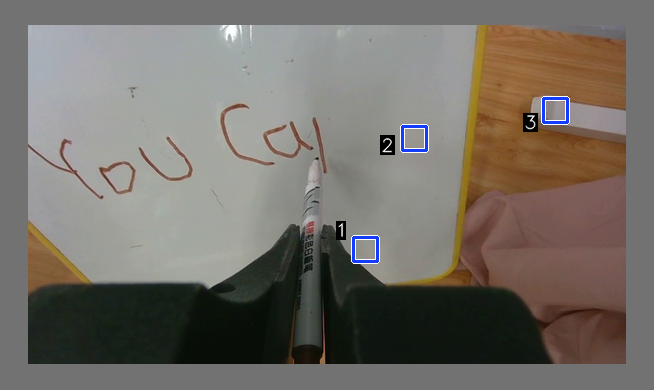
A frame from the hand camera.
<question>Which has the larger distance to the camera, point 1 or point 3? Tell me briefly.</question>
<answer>Point 3, it's more distant.</answer>
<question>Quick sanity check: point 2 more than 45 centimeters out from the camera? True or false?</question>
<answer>False.</answer>
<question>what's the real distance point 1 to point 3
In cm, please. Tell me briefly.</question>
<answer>approx 27.8 centimeters</answer>
